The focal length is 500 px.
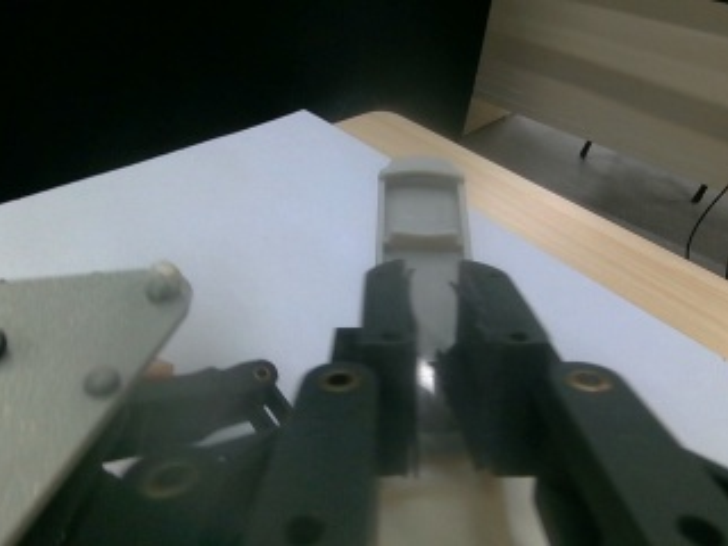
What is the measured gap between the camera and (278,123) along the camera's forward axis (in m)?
0.460

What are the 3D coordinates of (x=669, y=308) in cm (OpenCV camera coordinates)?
(20.2, 2.3, 31.5)

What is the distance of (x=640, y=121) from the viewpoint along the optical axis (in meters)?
1.219

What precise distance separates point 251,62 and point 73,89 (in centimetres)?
24.0

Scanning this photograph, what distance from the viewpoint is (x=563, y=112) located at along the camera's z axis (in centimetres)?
135.2

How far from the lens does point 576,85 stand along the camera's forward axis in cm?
128.5

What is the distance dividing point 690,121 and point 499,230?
3.634 ft

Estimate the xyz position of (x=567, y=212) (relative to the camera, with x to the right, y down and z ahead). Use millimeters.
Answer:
(166, -49, 393)

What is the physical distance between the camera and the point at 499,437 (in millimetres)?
78

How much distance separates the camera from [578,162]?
179.4 centimetres

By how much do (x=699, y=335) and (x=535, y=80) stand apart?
48.77 inches

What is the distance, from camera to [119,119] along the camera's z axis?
0.623 meters

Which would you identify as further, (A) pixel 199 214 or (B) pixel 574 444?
(A) pixel 199 214

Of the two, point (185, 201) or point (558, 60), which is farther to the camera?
point (558, 60)

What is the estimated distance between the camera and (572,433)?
0.060 m

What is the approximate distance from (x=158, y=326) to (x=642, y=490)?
68mm

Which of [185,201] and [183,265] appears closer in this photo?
[183,265]

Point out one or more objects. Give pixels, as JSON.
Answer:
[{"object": "flat grey bar", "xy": [422, 210]}]
